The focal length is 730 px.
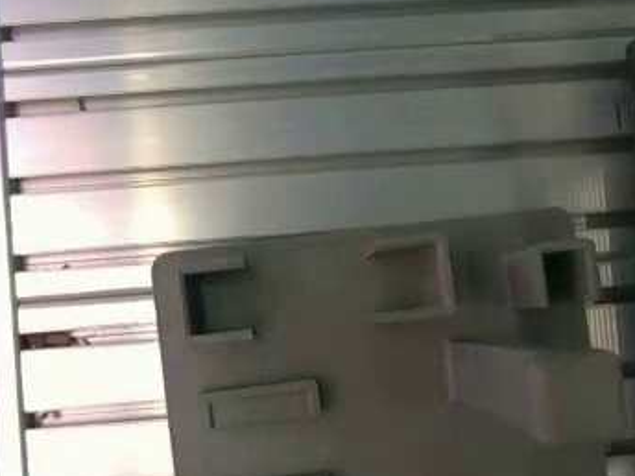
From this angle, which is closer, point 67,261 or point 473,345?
point 473,345

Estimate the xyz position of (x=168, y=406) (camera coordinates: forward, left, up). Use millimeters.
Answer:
(356, 74, -84)

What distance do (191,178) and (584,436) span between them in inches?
8.93

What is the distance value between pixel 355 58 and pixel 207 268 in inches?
5.55

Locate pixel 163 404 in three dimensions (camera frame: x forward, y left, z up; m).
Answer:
(0.362, 0.078, -0.084)

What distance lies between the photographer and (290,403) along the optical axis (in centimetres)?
35.3

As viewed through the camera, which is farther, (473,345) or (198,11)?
(198,11)

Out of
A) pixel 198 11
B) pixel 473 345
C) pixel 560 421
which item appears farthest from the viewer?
pixel 198 11

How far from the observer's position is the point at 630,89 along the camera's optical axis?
397 millimetres

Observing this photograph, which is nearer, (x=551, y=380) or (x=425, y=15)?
(x=551, y=380)

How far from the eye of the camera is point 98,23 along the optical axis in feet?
1.24

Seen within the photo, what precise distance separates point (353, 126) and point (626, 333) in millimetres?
179

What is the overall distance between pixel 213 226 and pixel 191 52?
9.1cm

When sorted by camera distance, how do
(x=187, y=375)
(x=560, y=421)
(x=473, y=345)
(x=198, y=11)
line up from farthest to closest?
(x=198, y=11) > (x=187, y=375) > (x=473, y=345) > (x=560, y=421)

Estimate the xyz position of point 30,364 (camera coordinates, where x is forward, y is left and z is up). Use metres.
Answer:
(0.358, 0.145, -0.064)

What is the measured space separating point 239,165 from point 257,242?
4.2 cm

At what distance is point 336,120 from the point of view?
38.3 cm

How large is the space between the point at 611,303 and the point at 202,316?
0.21m

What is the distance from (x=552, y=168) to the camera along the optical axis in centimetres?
39.0

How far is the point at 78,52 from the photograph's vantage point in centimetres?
37.6

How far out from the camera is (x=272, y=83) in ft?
1.26

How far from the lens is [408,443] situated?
1.193 feet

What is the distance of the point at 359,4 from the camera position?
1.280ft
